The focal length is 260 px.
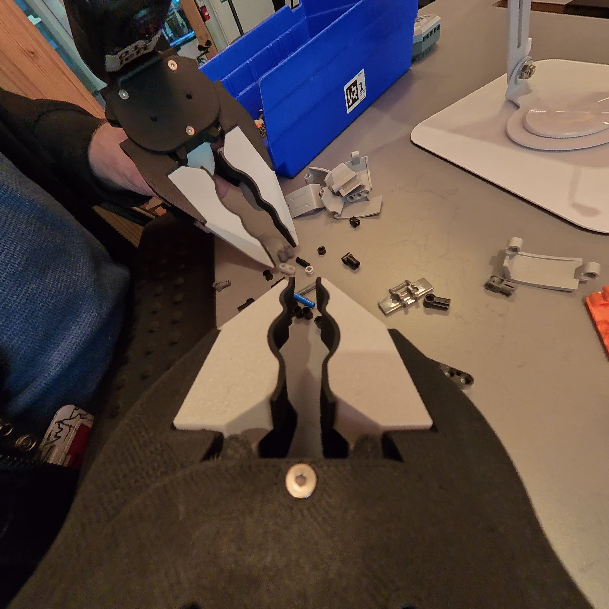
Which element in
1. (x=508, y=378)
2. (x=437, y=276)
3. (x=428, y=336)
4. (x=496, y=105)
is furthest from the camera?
(x=496, y=105)

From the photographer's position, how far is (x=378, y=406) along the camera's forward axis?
2.66 inches

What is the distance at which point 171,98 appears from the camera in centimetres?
18.1

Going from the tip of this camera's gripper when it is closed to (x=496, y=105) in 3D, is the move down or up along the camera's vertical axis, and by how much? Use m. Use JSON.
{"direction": "up", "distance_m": 0.189}

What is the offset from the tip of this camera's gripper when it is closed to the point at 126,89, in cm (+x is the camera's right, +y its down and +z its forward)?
(-12.0, -12.9, 1.9)

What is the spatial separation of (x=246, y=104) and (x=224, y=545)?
21.07 inches

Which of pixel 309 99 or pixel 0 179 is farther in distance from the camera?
pixel 309 99

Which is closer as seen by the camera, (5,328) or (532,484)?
(532,484)

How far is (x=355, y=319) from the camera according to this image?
0.10 m

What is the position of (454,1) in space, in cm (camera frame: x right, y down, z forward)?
(27.0, -54.7, 46.0)

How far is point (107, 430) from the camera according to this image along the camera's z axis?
182mm

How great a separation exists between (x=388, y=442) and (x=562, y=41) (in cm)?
48.1

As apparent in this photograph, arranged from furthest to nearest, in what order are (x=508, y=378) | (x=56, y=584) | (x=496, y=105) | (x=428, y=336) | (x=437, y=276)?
(x=496, y=105), (x=437, y=276), (x=428, y=336), (x=508, y=378), (x=56, y=584)

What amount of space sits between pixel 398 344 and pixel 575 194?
8.09 inches

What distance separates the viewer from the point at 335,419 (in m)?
0.07

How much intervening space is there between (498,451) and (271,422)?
0.06 metres

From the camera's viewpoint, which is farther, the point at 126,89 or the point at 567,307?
the point at 126,89

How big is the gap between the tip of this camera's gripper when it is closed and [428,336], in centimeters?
8.8

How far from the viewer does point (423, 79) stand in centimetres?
34.7

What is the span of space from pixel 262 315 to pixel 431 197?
0.21 m

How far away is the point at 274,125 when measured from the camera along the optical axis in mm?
264

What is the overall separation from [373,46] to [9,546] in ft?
1.72

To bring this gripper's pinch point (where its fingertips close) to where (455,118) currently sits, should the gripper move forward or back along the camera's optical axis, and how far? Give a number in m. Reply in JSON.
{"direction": "forward", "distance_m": 0.119}

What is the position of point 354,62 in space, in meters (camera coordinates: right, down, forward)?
(0.059, -0.283, 0.299)

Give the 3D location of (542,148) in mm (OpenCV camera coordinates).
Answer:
(192, -126, 206)

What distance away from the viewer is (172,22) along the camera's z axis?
3.89 meters

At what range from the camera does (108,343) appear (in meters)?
0.21
